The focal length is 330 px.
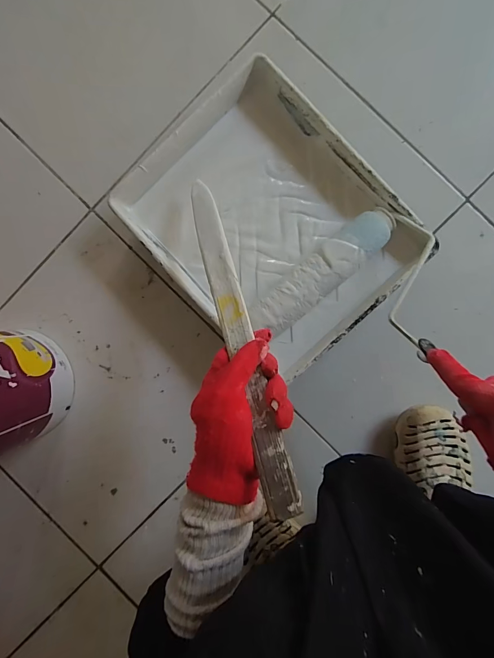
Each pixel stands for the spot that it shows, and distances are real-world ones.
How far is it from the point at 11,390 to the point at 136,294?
204 mm

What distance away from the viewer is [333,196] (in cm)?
46.1

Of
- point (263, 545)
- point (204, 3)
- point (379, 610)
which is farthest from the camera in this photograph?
point (204, 3)

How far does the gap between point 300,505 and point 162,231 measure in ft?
1.281

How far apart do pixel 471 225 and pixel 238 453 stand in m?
0.471

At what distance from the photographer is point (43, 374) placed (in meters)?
0.453

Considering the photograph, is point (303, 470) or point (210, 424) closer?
point (210, 424)

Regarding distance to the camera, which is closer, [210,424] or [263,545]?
[210,424]

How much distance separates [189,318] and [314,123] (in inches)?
12.45

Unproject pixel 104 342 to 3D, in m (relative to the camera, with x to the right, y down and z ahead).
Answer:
(-0.223, 0.021, 0.519)

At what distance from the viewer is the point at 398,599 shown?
0.229 metres

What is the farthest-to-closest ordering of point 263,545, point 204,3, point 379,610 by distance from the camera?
1. point 204,3
2. point 263,545
3. point 379,610

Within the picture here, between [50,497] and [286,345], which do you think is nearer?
[286,345]

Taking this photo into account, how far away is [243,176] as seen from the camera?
1.534ft

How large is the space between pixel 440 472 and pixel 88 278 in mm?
575

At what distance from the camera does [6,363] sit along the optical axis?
0.404m

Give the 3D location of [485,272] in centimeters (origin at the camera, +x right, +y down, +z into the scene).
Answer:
(34.6, -8.2, 48.0)

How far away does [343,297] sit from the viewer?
1.510 ft

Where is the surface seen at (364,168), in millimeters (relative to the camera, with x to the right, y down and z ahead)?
(149, -206, 423)

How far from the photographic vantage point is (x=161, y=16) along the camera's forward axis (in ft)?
1.660

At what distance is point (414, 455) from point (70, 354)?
1.720 feet

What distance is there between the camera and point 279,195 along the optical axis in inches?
18.38

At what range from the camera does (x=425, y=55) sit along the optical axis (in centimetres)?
61.5
